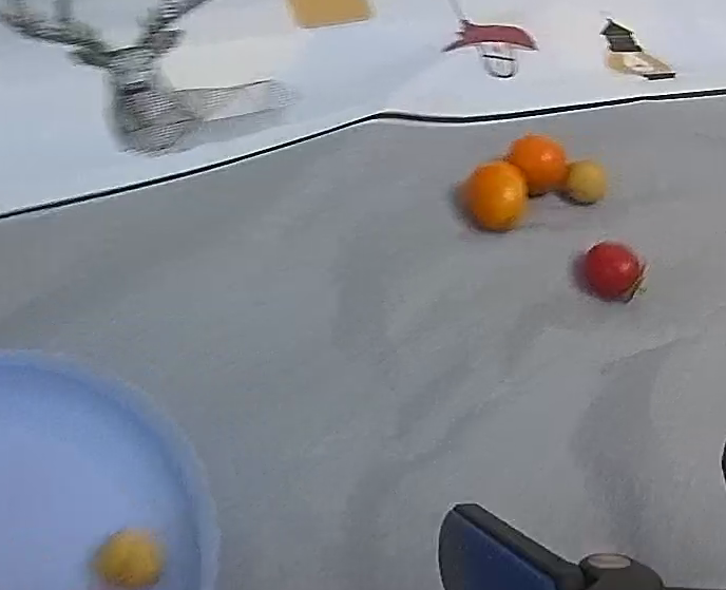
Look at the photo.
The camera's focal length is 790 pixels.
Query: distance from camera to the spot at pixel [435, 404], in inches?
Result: 15
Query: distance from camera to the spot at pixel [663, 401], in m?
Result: 0.38
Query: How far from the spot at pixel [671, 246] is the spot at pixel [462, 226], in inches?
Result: 5
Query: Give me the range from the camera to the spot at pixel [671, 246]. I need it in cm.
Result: 46
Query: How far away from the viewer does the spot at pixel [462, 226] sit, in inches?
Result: 18
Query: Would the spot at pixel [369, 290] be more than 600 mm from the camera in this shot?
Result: no
